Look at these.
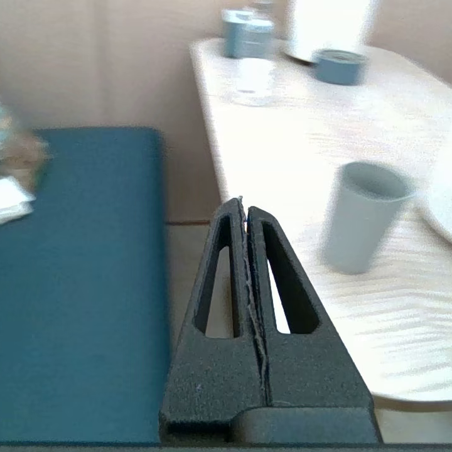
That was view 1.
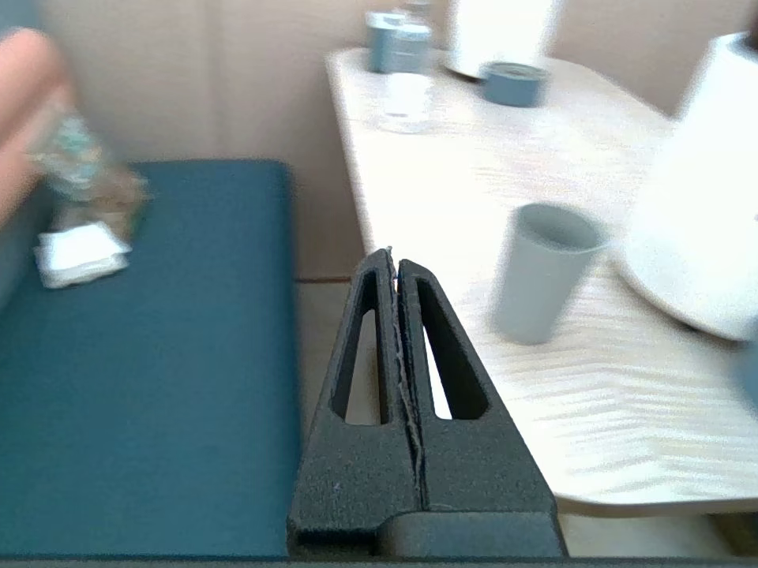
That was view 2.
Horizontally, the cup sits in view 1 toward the right.
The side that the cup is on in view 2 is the right.
